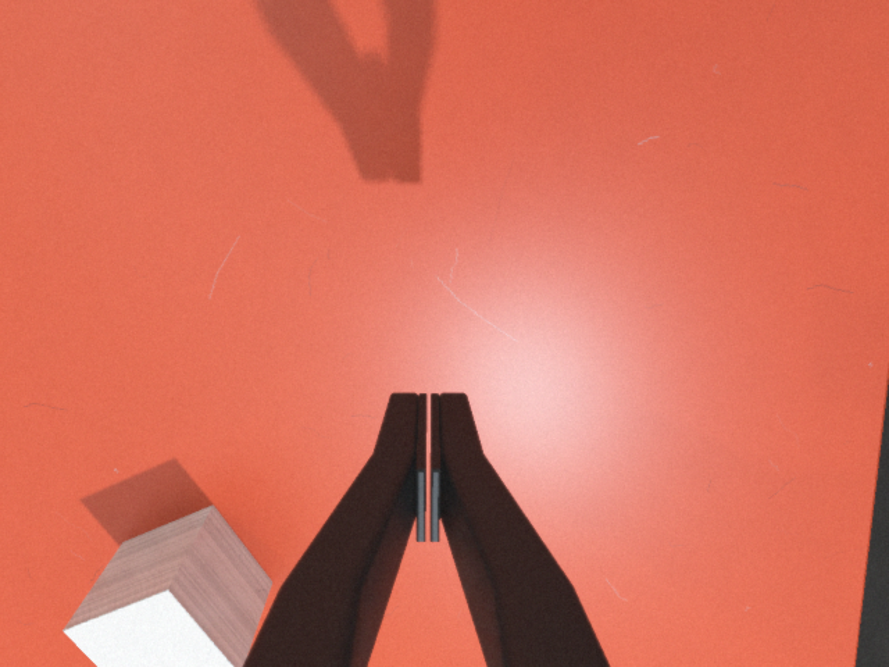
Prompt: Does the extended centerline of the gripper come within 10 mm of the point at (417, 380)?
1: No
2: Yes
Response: 1: No

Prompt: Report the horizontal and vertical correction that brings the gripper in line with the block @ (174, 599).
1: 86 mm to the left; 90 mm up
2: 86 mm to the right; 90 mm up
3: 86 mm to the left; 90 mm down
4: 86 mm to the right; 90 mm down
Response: 3: 86 mm to the left; 90 mm down

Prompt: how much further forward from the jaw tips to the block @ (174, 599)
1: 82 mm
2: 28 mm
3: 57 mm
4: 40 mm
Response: 4: 40 mm

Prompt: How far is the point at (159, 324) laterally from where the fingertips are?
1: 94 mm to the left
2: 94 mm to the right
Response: 1: 94 mm to the left

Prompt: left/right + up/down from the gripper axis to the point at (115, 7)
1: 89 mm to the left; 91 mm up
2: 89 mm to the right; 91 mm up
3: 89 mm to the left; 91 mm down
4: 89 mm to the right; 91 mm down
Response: 1: 89 mm to the left; 91 mm up

